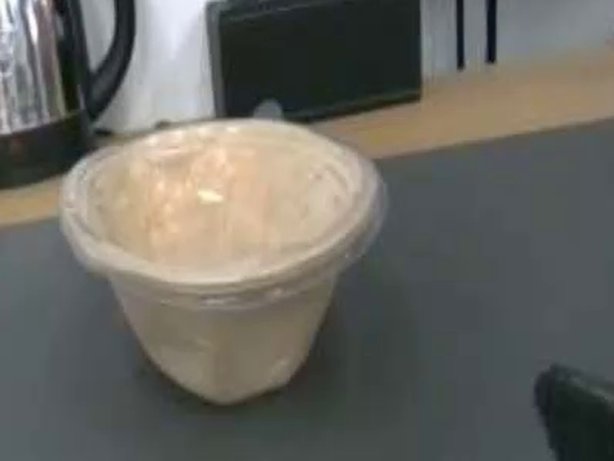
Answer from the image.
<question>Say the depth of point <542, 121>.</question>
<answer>around 68 centimeters</answer>
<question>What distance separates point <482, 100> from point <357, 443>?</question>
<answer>around 52 centimeters</answer>
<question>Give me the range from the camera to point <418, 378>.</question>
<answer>around 34 centimeters</answer>
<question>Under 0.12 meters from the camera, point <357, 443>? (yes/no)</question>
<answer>no</answer>
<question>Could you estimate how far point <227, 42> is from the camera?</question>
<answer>around 74 centimeters</answer>
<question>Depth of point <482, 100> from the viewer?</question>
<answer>around 77 centimeters</answer>
